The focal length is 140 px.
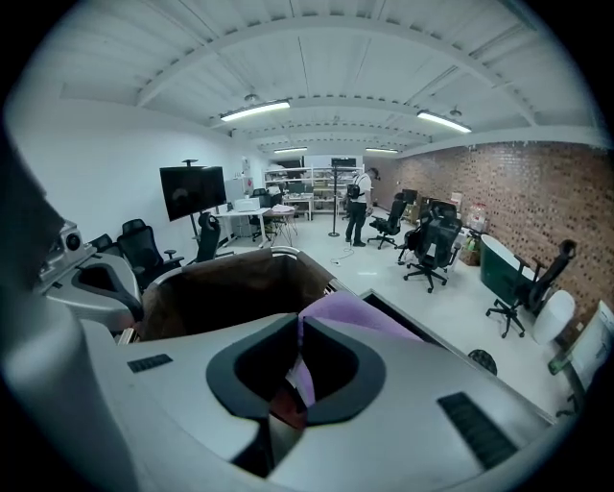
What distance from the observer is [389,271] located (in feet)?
6.787

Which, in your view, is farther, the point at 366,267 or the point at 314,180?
the point at 314,180

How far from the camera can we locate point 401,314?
0.170m

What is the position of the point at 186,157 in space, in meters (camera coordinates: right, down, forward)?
(-2.097, -1.568, 1.987)

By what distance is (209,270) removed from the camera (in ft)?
1.278

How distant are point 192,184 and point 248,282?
2280 millimetres

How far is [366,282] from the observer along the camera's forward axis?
75.48 inches

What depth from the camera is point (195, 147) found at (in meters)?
2.135

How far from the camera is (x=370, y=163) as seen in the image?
497.4 cm

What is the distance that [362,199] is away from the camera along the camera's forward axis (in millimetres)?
2656

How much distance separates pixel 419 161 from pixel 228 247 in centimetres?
602.6

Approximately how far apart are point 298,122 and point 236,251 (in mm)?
3521

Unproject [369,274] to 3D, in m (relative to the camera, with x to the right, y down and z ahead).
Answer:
(1.026, 0.469, 2.061)

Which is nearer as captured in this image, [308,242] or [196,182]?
[196,182]

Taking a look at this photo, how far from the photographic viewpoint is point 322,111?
2.513 meters

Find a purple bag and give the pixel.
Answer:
[363,312]

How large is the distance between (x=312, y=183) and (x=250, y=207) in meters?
2.678

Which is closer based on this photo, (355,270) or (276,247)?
(276,247)
